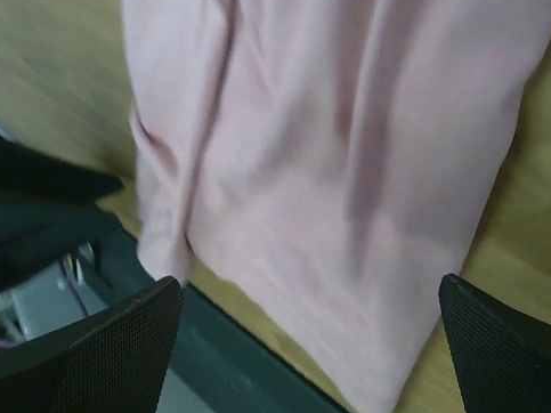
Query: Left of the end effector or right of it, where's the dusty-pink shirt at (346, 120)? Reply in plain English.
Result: To bring the tool in line with the dusty-pink shirt at (346, 120), nudge it right.
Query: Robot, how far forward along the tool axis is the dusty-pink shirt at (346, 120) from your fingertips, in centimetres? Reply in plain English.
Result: The remaining forward travel before the fingers are even with the dusty-pink shirt at (346, 120) is 7 cm.
